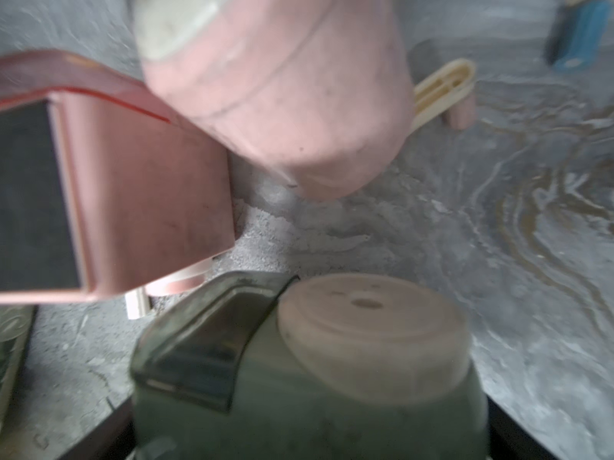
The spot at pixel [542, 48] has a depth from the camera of 4.1 in.
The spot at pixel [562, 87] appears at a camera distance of 4.0 in.
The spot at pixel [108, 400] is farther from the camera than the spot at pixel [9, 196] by 4.0 in.
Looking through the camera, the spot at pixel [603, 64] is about 3.9 in away.
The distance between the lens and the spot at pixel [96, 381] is 6.7 in.
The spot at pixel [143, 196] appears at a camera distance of 3.1 in.
